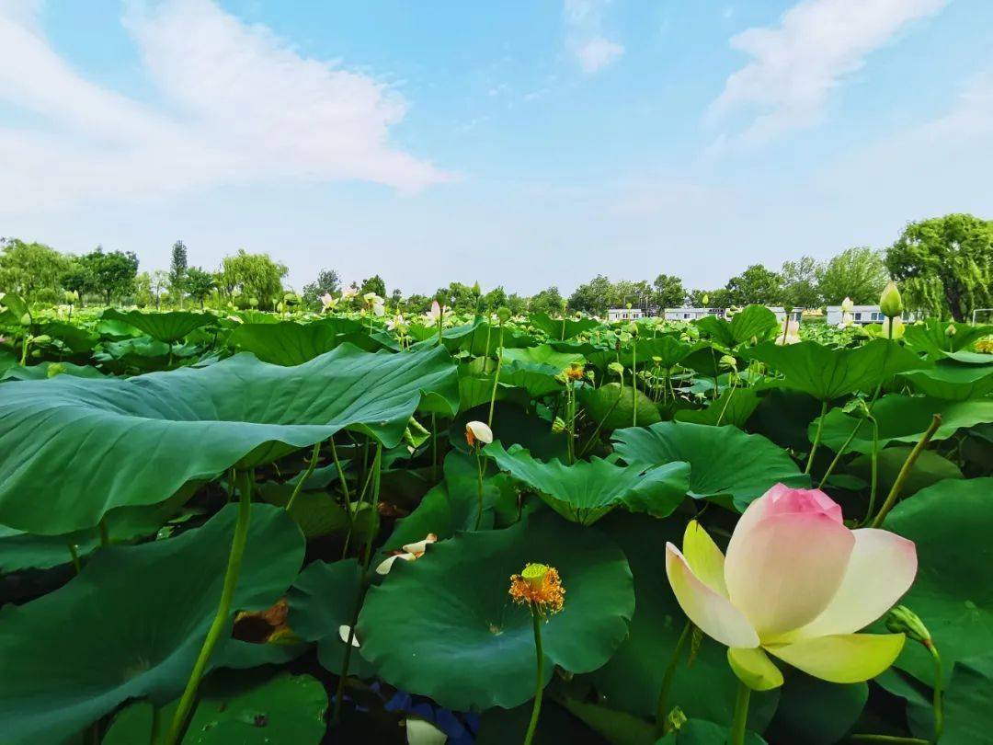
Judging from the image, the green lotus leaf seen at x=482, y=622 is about 45.2 cm long.
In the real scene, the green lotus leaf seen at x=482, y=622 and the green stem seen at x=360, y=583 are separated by 22.9 cm, point to point.
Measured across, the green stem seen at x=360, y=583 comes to 1.1 cm.
